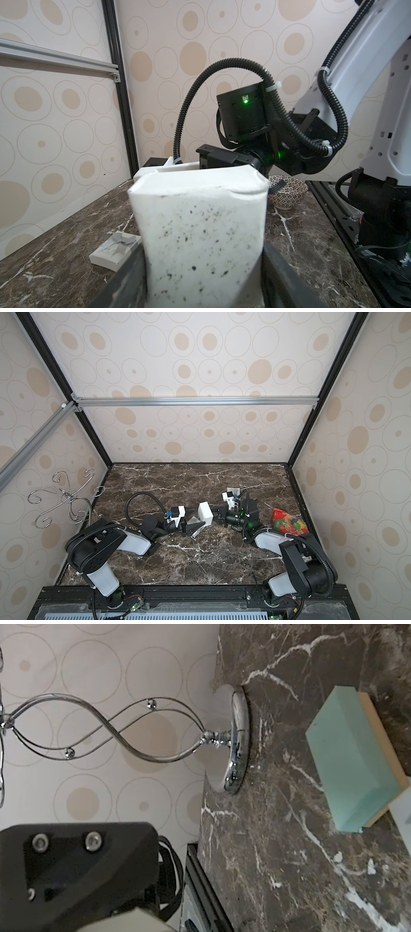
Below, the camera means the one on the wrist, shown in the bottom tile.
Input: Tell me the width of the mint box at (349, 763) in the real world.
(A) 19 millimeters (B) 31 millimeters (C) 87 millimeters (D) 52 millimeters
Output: (D) 52 millimeters
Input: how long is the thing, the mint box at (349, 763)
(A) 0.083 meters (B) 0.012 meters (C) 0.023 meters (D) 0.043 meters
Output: (A) 0.083 meters
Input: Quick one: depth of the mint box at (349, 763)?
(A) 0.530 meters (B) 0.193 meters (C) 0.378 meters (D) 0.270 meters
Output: (D) 0.270 meters
